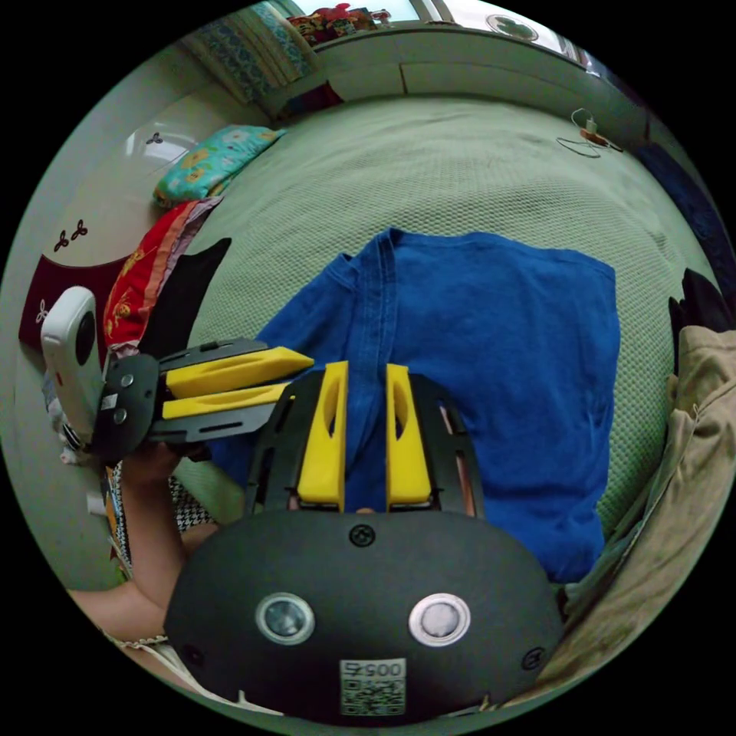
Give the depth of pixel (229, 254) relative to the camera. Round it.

Approximately 14 inches.

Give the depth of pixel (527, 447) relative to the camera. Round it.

Approximately 6 inches.

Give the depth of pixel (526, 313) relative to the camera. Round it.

Approximately 7 inches.

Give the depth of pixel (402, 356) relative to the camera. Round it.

Approximately 8 inches.

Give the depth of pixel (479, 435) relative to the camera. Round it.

Approximately 7 inches.

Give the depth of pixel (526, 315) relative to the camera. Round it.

Approximately 7 inches.

